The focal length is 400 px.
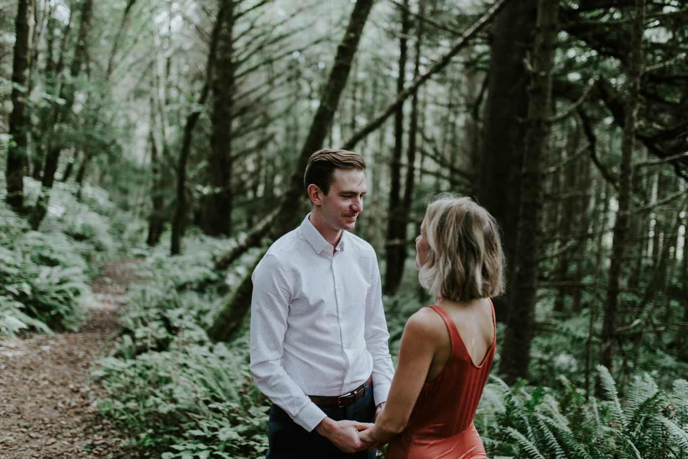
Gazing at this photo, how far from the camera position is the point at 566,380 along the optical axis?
3670 millimetres

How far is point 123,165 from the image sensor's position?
14094 millimetres

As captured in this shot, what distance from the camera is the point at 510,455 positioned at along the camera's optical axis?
294 cm

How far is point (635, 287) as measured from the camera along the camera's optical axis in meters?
11.0

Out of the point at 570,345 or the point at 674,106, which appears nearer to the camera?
the point at 674,106

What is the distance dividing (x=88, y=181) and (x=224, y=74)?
31.4ft

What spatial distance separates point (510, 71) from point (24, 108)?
380 inches

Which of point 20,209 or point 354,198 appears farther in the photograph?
point 20,209

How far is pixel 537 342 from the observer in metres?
7.74

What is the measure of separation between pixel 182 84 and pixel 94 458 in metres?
23.2

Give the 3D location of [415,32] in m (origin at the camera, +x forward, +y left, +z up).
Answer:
(12.11, -2.17, 5.93)

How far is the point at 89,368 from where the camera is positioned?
554 centimetres

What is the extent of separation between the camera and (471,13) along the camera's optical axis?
41.0ft

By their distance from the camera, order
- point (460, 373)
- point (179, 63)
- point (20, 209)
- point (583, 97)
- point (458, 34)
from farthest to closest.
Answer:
point (179, 63)
point (20, 209)
point (458, 34)
point (583, 97)
point (460, 373)

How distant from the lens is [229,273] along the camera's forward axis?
30.6 ft

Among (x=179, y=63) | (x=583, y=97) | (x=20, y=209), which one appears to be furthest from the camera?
(x=179, y=63)

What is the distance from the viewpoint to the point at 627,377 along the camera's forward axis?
5445 millimetres

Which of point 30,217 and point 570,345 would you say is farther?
point 30,217

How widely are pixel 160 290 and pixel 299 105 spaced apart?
14.3 meters

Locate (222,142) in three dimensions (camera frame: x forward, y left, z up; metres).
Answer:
(13.08, 3.94, 2.81)

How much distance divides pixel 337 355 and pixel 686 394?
9.90 feet

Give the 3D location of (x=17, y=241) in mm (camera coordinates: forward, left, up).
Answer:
(7641, 6196, -224)

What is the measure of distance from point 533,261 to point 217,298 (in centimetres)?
608
